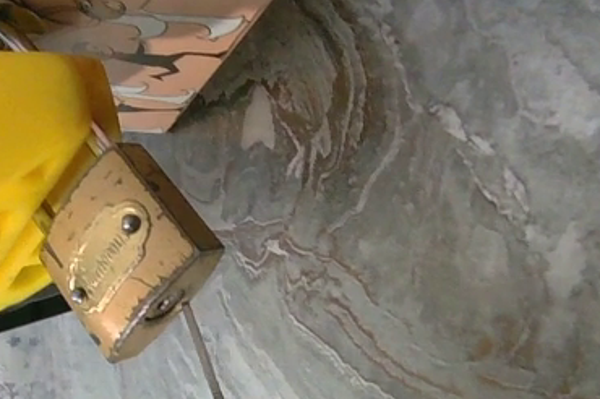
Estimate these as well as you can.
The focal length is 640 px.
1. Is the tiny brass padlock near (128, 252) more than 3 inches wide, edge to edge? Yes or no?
no
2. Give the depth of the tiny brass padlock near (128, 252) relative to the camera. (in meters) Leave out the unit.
0.106
